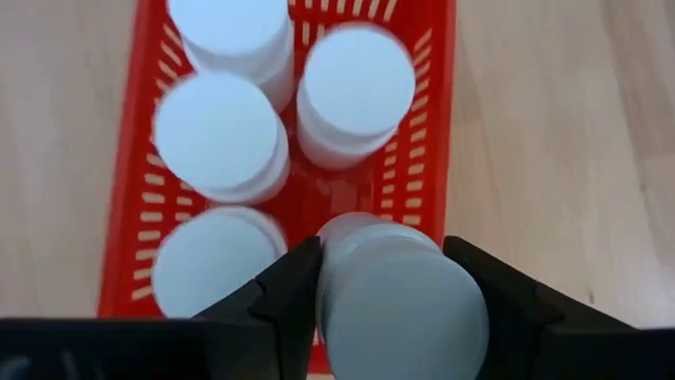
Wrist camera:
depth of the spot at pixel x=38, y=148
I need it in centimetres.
Maybe 16.2cm.
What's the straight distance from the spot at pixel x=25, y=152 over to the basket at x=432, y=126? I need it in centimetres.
I'd say 18.9cm.
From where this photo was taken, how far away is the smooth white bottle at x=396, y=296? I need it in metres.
The depth is 0.066m.
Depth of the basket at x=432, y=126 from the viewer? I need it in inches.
5.3in, roughly.
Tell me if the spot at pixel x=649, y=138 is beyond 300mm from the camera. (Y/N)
N
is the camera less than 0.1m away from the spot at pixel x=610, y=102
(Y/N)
N
